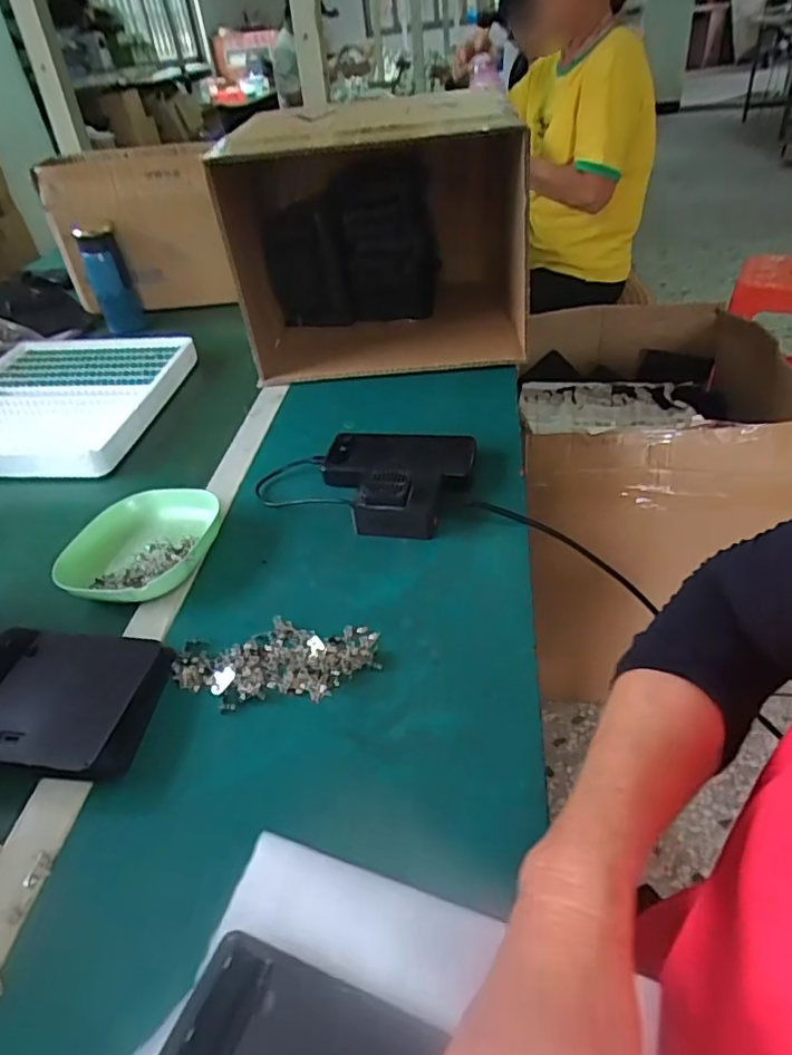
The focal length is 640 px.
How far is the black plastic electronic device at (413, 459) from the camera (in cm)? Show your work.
Endpoints: (322, 462), (475, 467)
Actual size ≈ 16.3 cm
Apparent size = sqrt((475 - 322)^2 + (467 - 462)^2) = 153 px
Depth = focal length * actual size / apparent size = 640 * 16.3 / 153 = 68.2 cm
